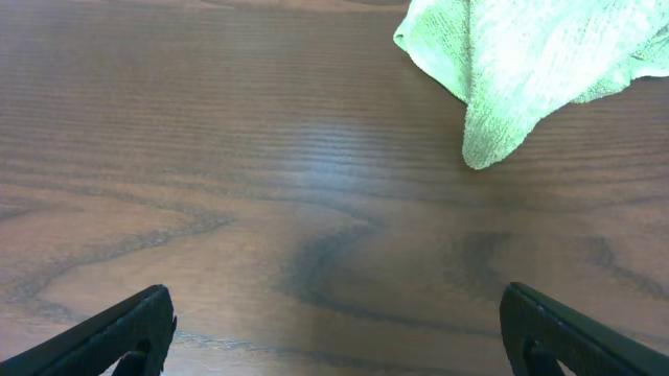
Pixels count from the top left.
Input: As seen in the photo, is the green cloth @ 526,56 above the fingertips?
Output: Yes
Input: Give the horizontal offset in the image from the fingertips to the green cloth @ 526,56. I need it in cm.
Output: Right: 10.6cm
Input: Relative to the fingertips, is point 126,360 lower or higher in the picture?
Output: Lower
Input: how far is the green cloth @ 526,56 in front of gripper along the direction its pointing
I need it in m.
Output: Approximately 0.126m
